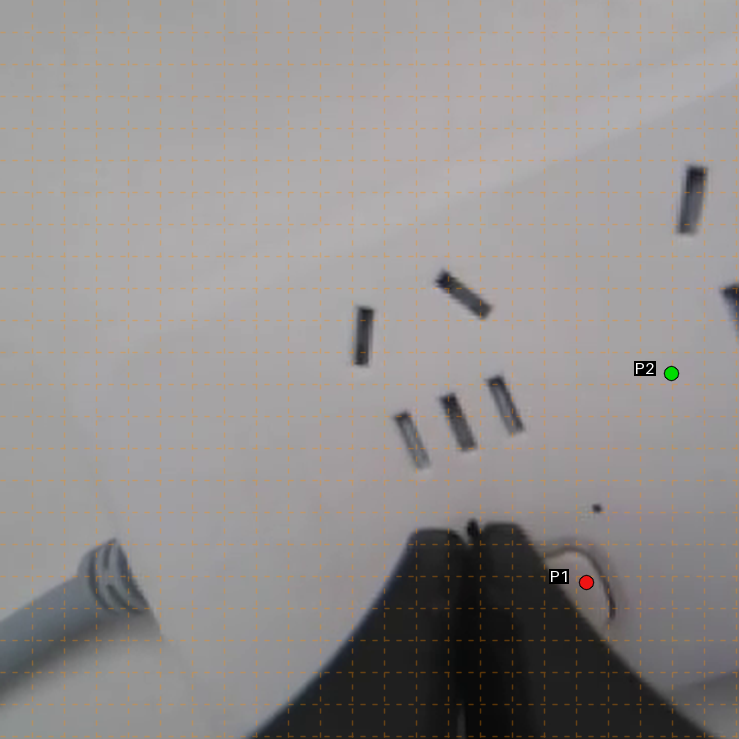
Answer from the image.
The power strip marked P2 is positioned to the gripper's right.
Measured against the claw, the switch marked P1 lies right.
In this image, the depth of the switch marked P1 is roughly 12 cm.
